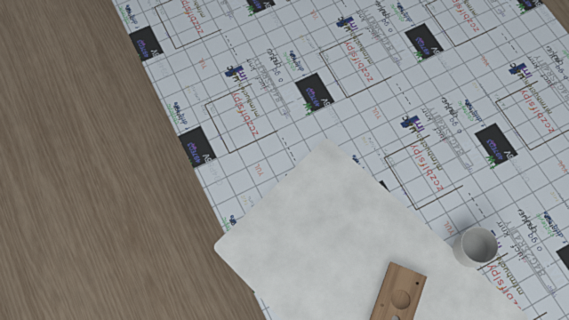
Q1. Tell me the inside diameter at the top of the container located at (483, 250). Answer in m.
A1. 0.057

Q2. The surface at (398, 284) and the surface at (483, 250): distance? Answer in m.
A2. 0.159

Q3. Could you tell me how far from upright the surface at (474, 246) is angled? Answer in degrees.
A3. 90

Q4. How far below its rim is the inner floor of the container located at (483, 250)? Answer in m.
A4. 0.044

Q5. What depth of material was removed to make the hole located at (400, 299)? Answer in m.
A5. 0.007

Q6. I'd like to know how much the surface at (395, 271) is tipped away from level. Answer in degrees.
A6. 0

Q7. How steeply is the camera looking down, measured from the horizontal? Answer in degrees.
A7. 70

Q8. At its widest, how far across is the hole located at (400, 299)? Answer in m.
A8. 0.031

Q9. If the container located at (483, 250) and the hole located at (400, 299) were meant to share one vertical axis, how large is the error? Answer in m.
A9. 0.150

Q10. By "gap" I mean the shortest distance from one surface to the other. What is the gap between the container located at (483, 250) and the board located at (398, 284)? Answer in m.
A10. 0.062

